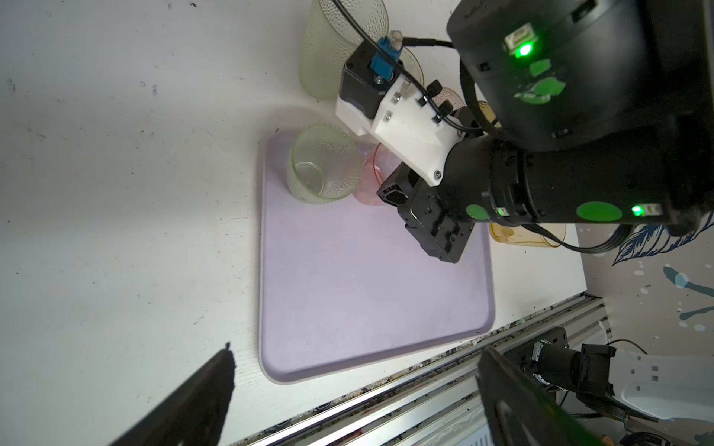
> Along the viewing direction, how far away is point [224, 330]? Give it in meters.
0.260 meters
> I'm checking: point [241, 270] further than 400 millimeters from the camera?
nope
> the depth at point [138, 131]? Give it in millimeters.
248 millimeters
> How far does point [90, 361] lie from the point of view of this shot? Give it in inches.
8.4 inches
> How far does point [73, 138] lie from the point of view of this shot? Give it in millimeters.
226 millimeters
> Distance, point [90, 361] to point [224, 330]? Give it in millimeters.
101 millimeters
